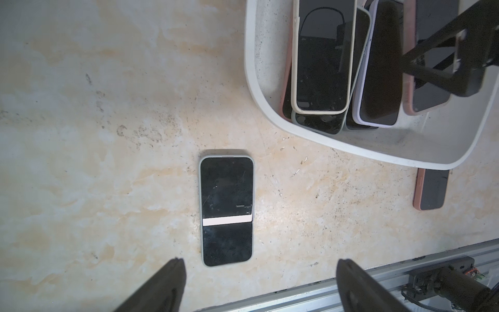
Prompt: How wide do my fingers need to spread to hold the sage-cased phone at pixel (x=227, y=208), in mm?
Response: Roughly 71 mm

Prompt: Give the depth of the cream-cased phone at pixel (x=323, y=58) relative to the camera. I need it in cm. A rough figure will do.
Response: Roughly 20 cm

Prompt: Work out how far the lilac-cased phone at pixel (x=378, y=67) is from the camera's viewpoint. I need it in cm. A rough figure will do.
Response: Roughly 22 cm

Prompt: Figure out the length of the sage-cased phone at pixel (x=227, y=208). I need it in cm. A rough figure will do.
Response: Roughly 15 cm

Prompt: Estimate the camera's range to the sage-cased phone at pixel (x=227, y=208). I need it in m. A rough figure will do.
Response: Roughly 0.24 m

